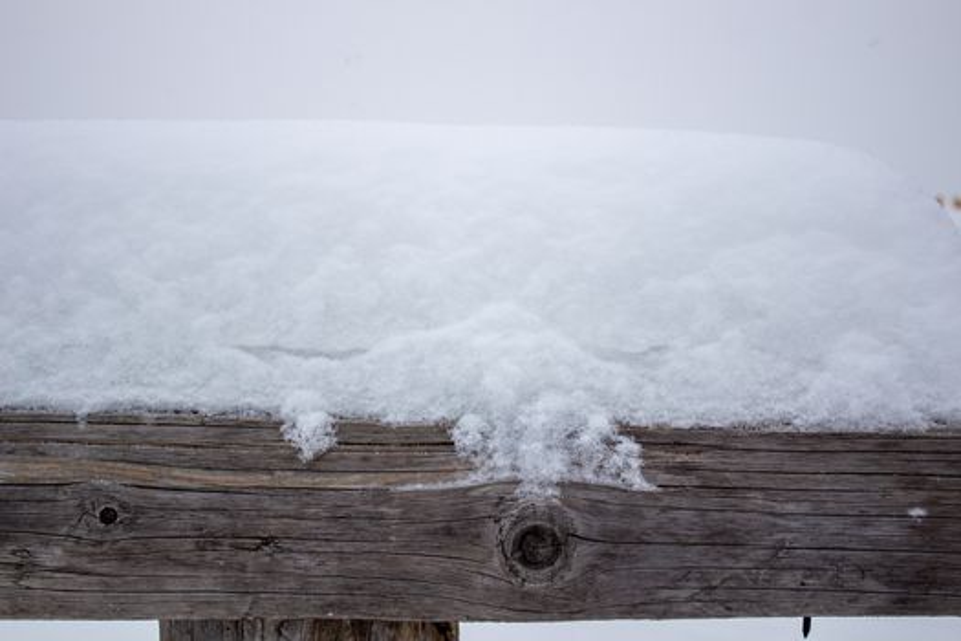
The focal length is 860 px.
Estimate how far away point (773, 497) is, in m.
0.415
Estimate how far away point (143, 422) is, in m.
0.408
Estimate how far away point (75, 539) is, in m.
0.413
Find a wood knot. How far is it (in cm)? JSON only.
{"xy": [537, 544], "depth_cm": 40.8}
